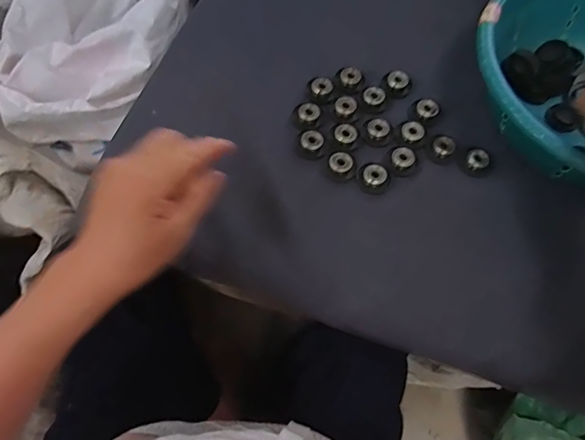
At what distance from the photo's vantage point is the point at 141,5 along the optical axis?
625mm

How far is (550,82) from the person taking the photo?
0.499 meters

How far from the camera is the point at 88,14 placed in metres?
0.732

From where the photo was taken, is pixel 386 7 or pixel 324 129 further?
pixel 386 7

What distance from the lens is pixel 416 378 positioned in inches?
33.04

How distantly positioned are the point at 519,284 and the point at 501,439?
437mm

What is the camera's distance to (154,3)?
62.8 cm

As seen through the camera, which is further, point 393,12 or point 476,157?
point 393,12

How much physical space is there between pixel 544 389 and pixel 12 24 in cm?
78.6

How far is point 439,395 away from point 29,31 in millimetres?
870

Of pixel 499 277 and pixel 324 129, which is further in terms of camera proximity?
pixel 324 129

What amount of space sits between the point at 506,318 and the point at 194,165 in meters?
0.278

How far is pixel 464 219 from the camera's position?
1.364ft

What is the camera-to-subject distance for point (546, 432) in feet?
2.202

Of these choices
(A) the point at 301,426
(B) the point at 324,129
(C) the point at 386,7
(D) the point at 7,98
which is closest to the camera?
(A) the point at 301,426

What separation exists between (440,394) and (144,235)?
2.281 ft

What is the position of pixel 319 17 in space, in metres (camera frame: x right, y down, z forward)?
(0.042, -0.311, 0.717)

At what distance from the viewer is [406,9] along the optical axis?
2.320 feet

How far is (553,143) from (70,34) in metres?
0.688

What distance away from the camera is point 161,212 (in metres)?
0.308

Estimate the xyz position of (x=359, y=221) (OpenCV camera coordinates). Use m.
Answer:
(0.062, 0.001, 0.430)

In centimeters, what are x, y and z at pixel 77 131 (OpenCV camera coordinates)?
(-30.4, -12.5, 65.7)

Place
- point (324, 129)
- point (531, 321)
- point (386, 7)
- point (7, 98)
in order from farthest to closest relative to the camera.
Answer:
point (386, 7) → point (7, 98) → point (324, 129) → point (531, 321)
